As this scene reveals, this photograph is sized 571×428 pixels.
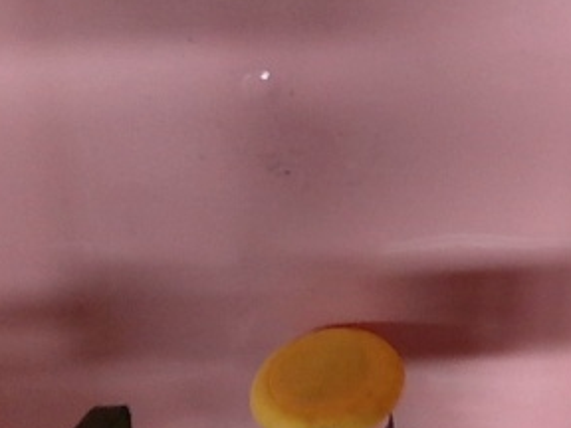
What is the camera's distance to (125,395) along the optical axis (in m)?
0.239

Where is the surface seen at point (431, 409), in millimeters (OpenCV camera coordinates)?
(43, 57, 225)

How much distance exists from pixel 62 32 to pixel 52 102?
1.8 cm

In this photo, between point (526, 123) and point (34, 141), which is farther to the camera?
point (34, 141)

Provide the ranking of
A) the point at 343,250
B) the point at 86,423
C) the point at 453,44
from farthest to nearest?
the point at 343,250 → the point at 453,44 → the point at 86,423

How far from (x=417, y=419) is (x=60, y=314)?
0.347 feet

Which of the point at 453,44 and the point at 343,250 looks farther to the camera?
the point at 343,250

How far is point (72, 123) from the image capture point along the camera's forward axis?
203 mm

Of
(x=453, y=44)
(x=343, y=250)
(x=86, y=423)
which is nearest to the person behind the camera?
(x=86, y=423)

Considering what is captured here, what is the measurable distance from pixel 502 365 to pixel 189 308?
0.089m

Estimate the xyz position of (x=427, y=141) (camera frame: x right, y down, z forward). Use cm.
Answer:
(3.6, -1.8, 19.0)

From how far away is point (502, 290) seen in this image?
0.204 m

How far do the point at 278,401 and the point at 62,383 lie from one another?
0.077 metres

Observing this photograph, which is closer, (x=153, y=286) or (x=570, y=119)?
(x=570, y=119)

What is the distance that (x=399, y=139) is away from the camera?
19.1 centimetres

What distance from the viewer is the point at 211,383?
0.764ft

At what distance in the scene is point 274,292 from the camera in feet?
0.709

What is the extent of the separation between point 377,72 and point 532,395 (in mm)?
105

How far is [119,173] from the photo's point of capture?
0.680 ft

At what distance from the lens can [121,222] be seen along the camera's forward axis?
21.4cm

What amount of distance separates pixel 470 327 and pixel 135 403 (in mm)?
101

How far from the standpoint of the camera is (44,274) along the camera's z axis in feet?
0.737

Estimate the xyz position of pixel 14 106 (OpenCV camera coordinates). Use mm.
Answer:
(-67, -28, 204)
